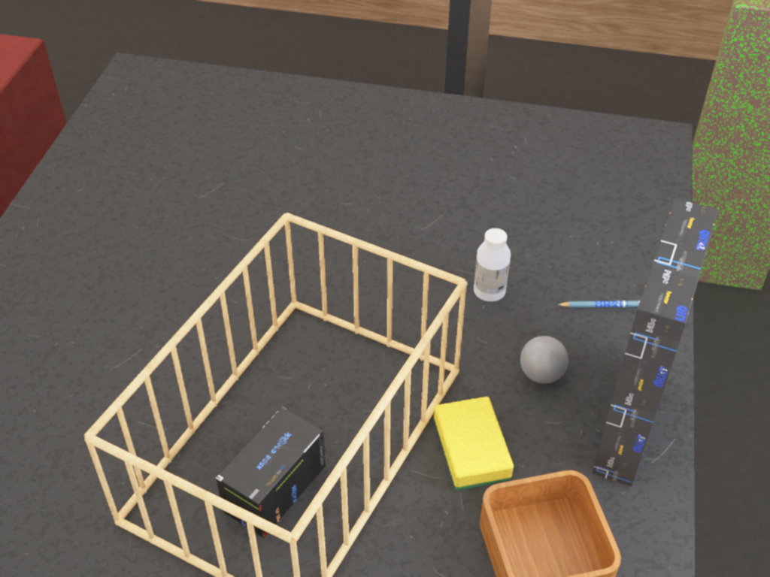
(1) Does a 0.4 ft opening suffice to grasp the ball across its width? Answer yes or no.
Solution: yes
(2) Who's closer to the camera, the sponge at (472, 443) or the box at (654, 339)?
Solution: box
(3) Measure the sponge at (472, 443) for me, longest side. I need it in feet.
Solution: 0.4
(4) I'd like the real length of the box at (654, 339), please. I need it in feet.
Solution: 1.2
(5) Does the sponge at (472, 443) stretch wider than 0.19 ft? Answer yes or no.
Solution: yes
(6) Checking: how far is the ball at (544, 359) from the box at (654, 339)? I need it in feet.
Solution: 0.9
